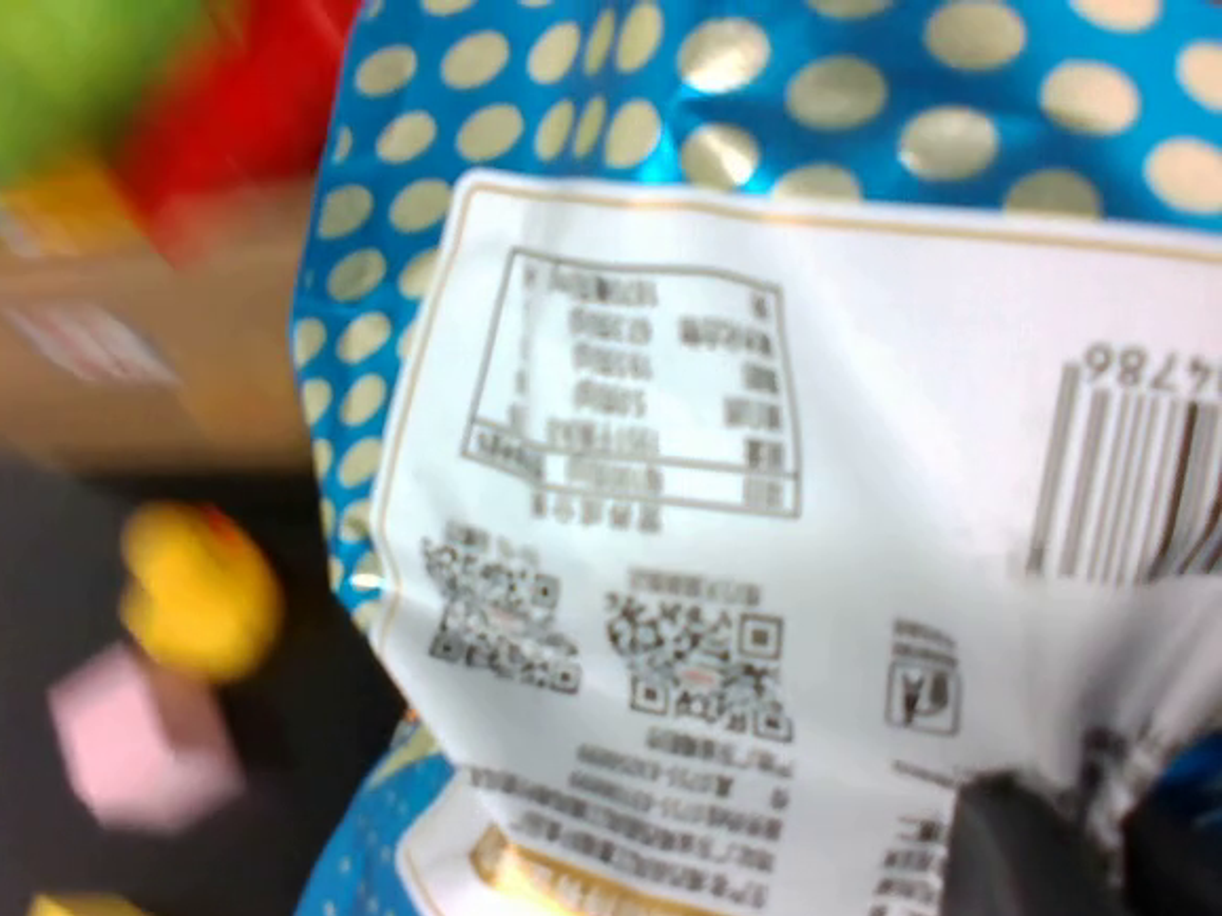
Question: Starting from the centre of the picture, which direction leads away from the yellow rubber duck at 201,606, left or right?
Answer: right

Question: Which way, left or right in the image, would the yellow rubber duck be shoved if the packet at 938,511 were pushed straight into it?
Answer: left

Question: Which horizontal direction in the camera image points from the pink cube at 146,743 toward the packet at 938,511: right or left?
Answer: right

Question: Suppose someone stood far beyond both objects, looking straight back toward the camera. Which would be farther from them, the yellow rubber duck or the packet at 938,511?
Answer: the packet

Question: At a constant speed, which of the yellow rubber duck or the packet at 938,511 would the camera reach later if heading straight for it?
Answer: the yellow rubber duck

